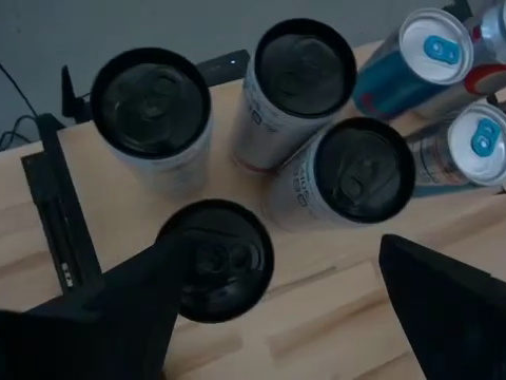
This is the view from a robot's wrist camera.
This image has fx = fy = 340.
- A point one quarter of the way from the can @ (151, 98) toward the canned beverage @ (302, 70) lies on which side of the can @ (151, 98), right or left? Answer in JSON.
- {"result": "right"}
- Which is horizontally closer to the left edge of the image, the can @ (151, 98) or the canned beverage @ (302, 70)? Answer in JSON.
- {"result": "the can"}
